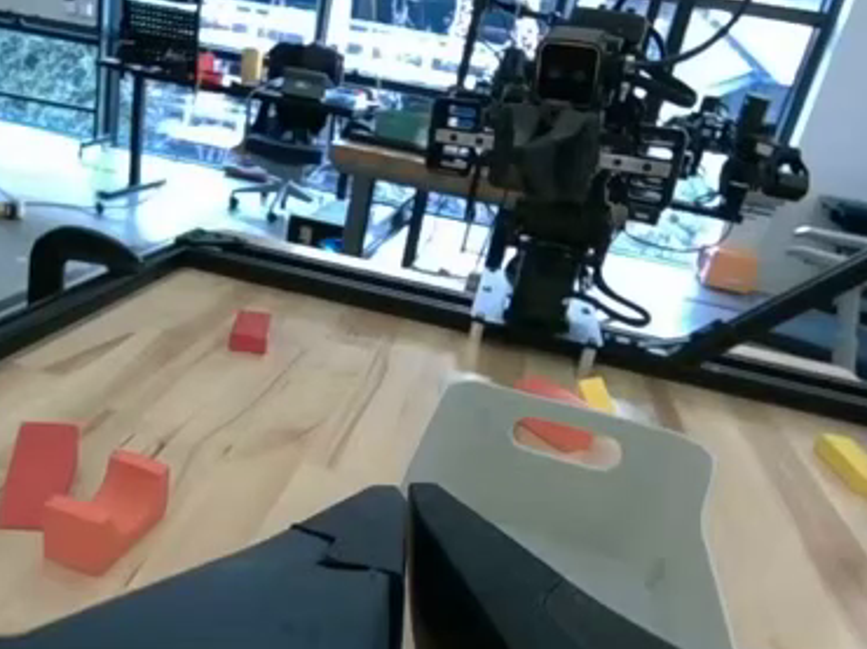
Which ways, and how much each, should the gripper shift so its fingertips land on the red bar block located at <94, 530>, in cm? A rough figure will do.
12 cm to the left; 12 cm down; 20 cm forward
